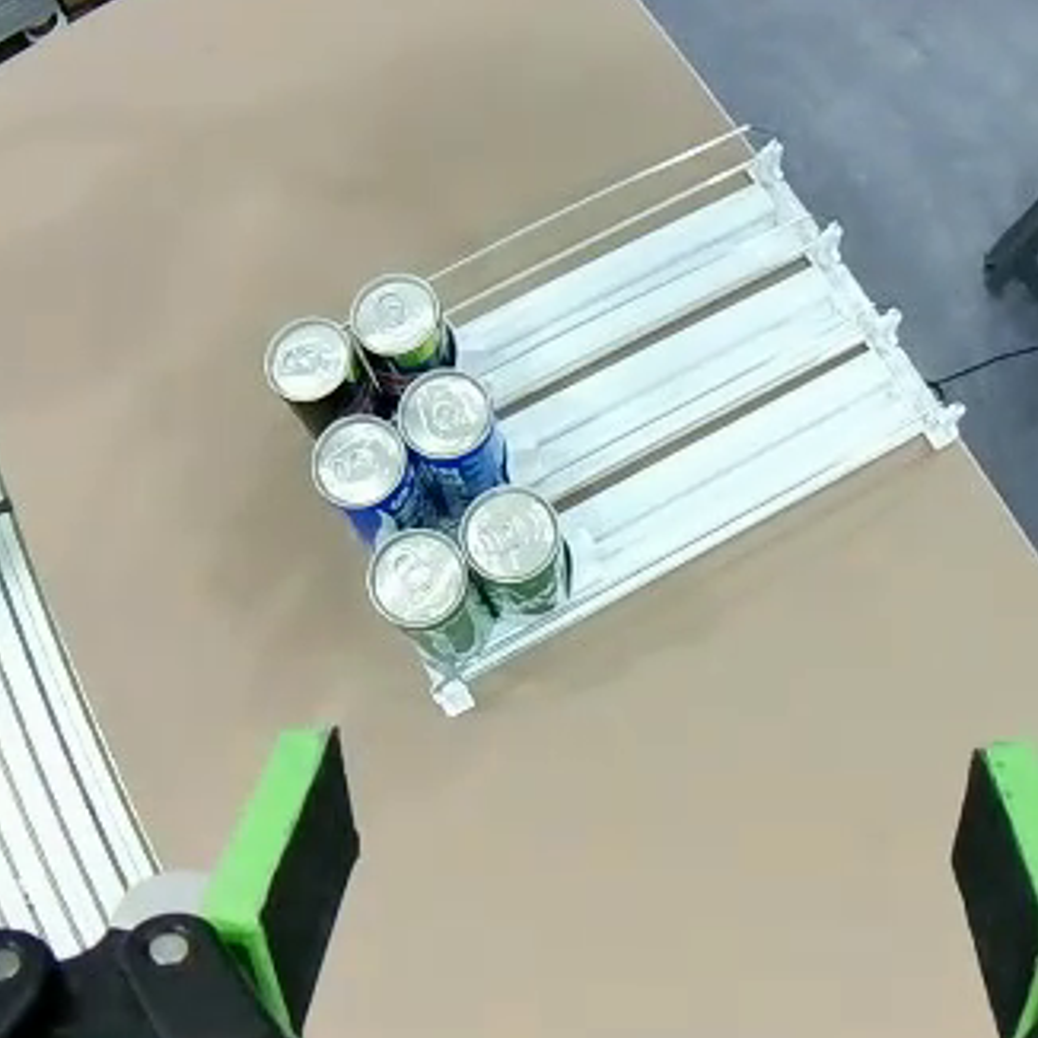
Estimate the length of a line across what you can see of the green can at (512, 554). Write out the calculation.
Physical span ≈ 4.7 cm
Edge pixels: (475, 573), (558, 532)
Span in pixels = √((558 − 475)² + (573 − 532)²) = 93 px
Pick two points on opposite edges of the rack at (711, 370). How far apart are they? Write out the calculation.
Physical span ≈ 21.5 cm
Edge pixels: (547, 281), (698, 554)
Span in pixels = √((698 − 547)² + (554 − 281)²) = 312 px
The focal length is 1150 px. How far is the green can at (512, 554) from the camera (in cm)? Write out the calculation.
Depth = focal length × physical span ÷ span in pixels = 1150 × 4.7 ÷ 93 = 58.1 cm
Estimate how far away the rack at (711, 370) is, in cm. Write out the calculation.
Depth = focal length × physical span ÷ span in pixels = 1150 × 21.5 ÷ 312 = 79.2 cm
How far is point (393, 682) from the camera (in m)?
0.70
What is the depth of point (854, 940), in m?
0.65
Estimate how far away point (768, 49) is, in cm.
193.3
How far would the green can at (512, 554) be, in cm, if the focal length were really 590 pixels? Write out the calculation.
Depth = focal length × physical span ÷ span in pixels = 590 × 4.7 ÷ 93 = 29.8 cm
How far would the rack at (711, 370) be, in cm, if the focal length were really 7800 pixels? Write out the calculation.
Depth = focal length × physical span ÷ span in pixels = 7800 × 21.5 ÷ 312 = 537.5 cm
